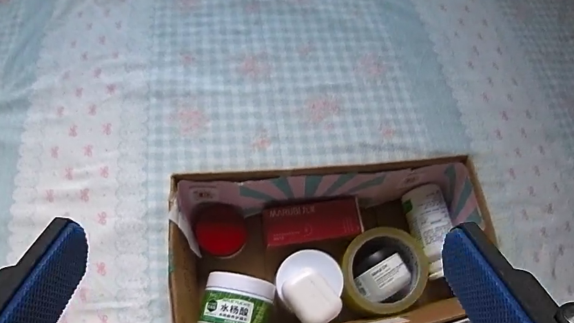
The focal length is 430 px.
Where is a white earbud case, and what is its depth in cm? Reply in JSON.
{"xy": [314, 295], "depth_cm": 37.4}
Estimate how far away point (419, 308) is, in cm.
39.3
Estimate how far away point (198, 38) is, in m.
0.61
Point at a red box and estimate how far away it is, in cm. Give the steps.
Position in the image: (314, 222)
Edges: (263, 229), (360, 217)
Span in pixels = √((360 - 263)² + (229 - 217)²) = 98 px
Actual span ≈ 10.6 cm
Distance from the camera = focal length · actual span / span in pixels = 430 · 10.6 / 98 = 46.5 cm
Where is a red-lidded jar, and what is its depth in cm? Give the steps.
Position in the image: (221, 230)
Edges: (221, 203), (221, 257)
Span in pixels = 257 - 203 = 54 px
Actual span ≈ 5.7 cm
Distance from the camera = focal length · actual span / span in pixels = 430 · 5.7 / 54 = 45.4 cm
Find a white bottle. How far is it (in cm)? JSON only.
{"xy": [428, 215], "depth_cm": 43.8}
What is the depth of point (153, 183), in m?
0.49
